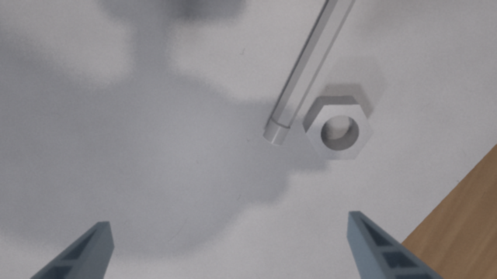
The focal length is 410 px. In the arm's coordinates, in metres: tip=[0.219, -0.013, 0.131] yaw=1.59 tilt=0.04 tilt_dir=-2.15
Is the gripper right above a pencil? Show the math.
Pencil: at (307, 70)
Spot straight below the gripper: (239, 120)
Gap right in the image: about 0.029 m
Gap up in the image: about 0.024 m
Image right, in the arm's axes = (cos(yaw), sin(yaw)) = (cos(1.59), sin(1.59)) = (-0.019, 1.000)
Image up, in the arm's axes = (-sin(yaw), cos(yaw)) = (-1.000, -0.019)
Move = gap right * image right + gap up * image up = 0.029 * (-0.019, 1.000) + 0.024 * (-1.000, -0.019) = (-0.025, 0.029) m
New position = tip + move = (0.219, -0.013) + (-0.025, 0.029) = (0.194, 0.016) m
Length of the move = sqrt((-0.025)^2 + 0.029^2) = 0.038 m
Lined up (within 0.02 m)? 0.038 >= 0.02, so no
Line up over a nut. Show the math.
Nut: at (347, 141)
Spot straight below the gripper: (239, 120)
Gap right in the image: about 0.049 m
Gap up in the image: about -0.009 m
Image right, in the arm's axes = (cos(yaw), sin(yaw)) = (cos(1.59), sin(1.59)) = (-0.019, 1.000)
Image up, in the arm's axes = (-sin(yaw), cos(yaw)) = (-1.000, -0.019)
Move = gap right * image right + gap up * image up = 0.049 * (-0.019, 1.000) + (-0.009) * (-1.000, -0.019) = (0.008, 0.049) m
New position = tip + move = (0.219, -0.013) + (0.008, 0.049) = (0.227, 0.036) m
Length of the move = sqrt(0.008^2 + 0.049^2) = 0.050 m
Lined up before the move (within 0.02 m)? 0.050 >= 0.02, so no
